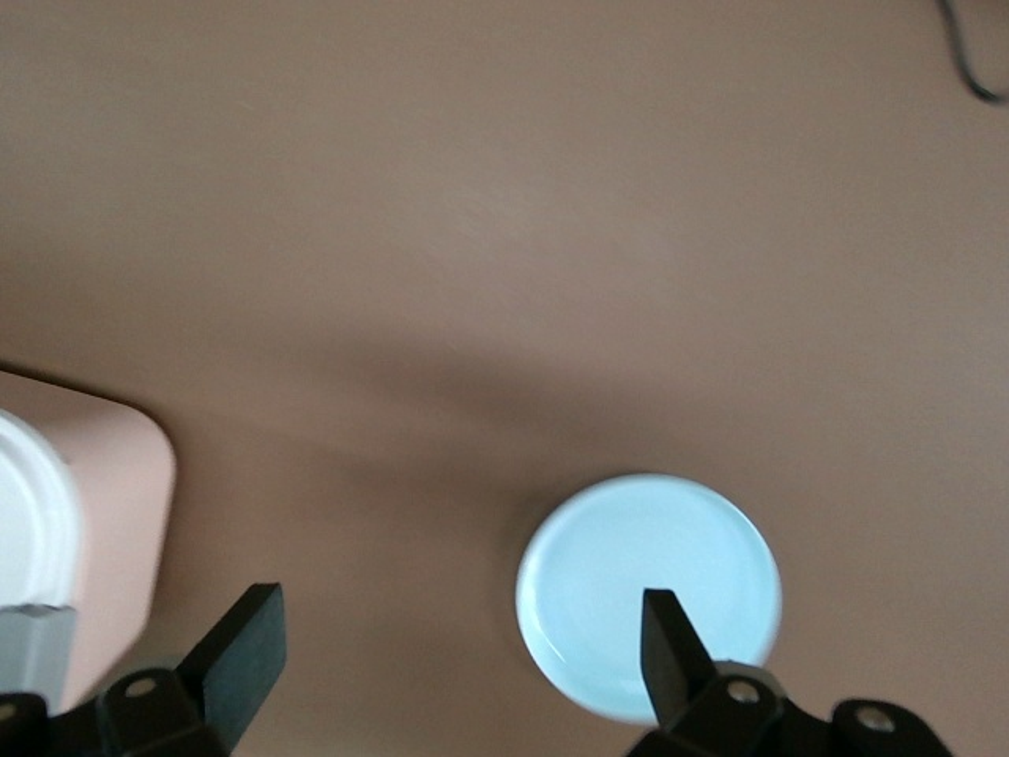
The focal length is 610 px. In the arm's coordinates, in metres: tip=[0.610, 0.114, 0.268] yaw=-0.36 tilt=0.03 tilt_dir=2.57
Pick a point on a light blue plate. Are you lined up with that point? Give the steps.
Light blue plate: at (632, 535)
Where the gripper would land: (502, 422)
Error right in the image: about 0.094 m
Error up in the image: about -0.083 m
Image right, in the arm's axes = (cos(yaw), sin(yaw)) = (cos(-0.36), sin(-0.36)) = (0.936, -0.352)
Image up, in the arm's axes = (-sin(yaw), cos(yaw)) = (0.352, 0.936)
Move = error right * image right + error up * image up = 0.094 * (0.936, -0.352) + (-0.083) * (0.352, 0.936) = (0.059, -0.111) m
Goal = tip + move = (0.610, 0.114) + (0.059, -0.111) = (0.669, 0.003) m
Length of the move = sqrt(0.059^2 + (-0.111)^2) = 0.126 m
Lined up (within 0.02 m)? 0.126 >= 0.02, so no
